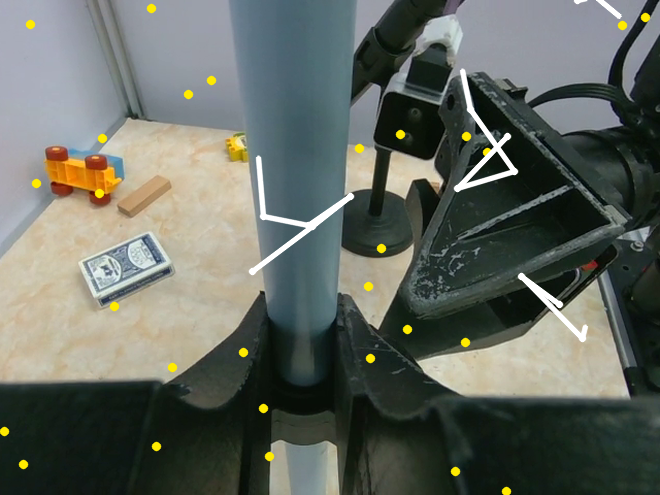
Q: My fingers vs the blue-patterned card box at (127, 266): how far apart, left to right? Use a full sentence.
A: The side-to-side move that centers the gripper on the blue-patterned card box at (127, 266) is 20.5 cm to the left.
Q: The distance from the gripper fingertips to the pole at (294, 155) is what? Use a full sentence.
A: The separation between the fingertips and the pole at (294, 155) measures 8.0 cm.
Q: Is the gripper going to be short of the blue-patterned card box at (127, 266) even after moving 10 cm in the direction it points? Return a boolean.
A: True
